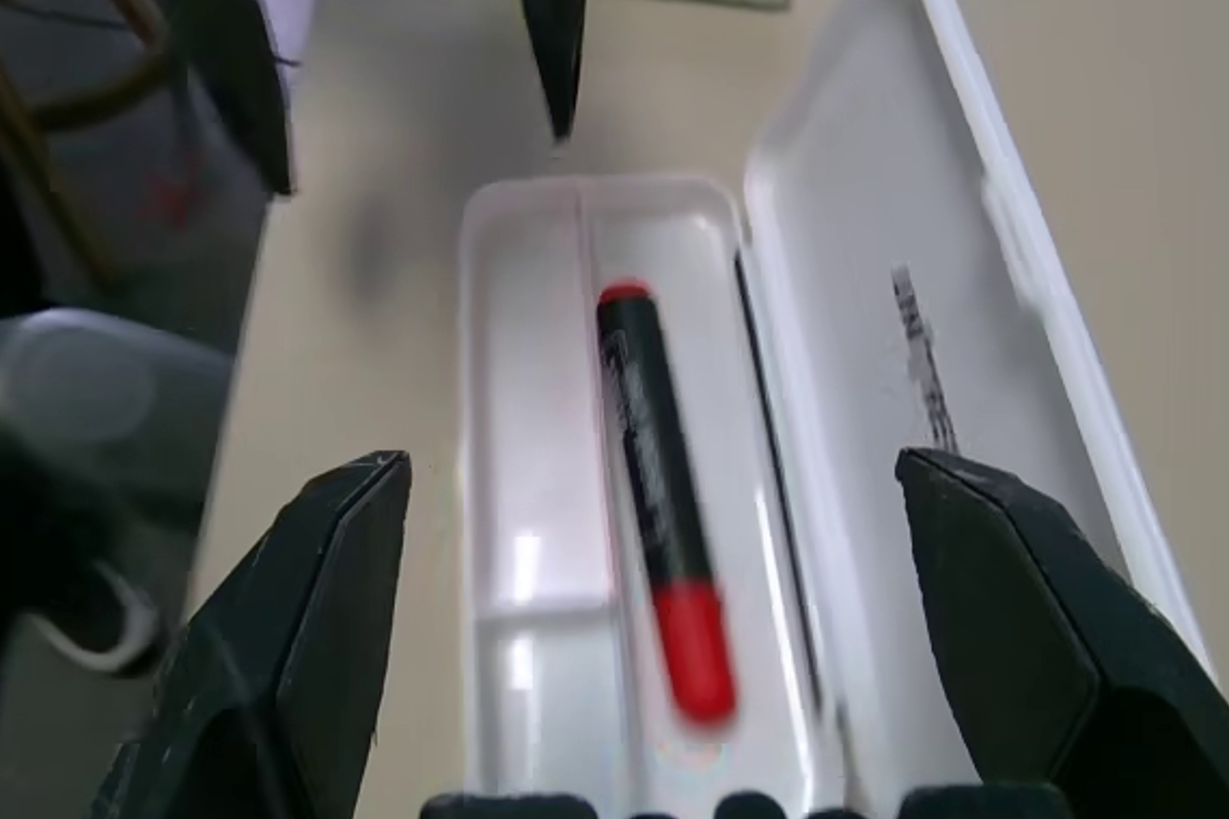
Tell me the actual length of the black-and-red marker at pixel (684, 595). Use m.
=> Around 0.122 metres, longest side.
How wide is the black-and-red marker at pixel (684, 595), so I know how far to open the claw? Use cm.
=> Approximately 1.5 centimetres.
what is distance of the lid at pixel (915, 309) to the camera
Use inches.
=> Close to 7.6 inches.
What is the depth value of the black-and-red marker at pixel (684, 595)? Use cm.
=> Close to 20.7 centimetres.
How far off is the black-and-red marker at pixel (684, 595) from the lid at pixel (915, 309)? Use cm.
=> It's about 8.6 centimetres.
